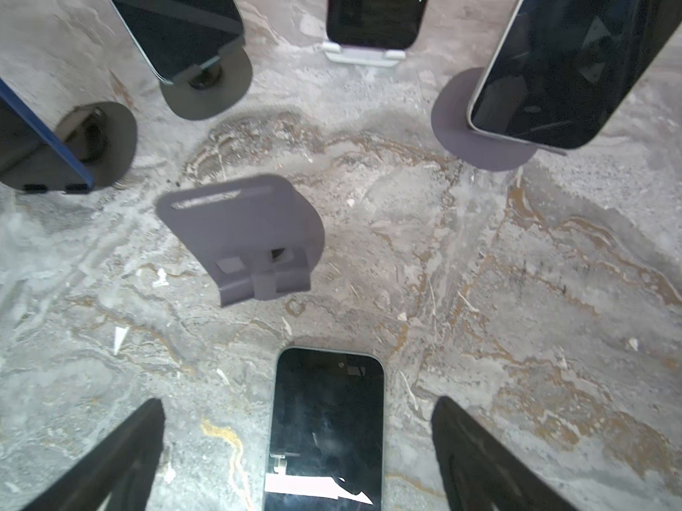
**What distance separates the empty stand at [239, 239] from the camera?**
about 13.5 centimetres

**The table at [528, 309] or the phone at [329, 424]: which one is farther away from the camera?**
the table

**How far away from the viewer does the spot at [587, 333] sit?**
about 21.4 centimetres

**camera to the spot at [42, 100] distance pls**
about 22.4 centimetres

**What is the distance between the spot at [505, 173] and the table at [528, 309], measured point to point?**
about 9.4 centimetres

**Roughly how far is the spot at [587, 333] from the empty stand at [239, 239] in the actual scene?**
about 22.8 centimetres

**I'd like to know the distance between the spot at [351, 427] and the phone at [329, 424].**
about 1.4 centimetres

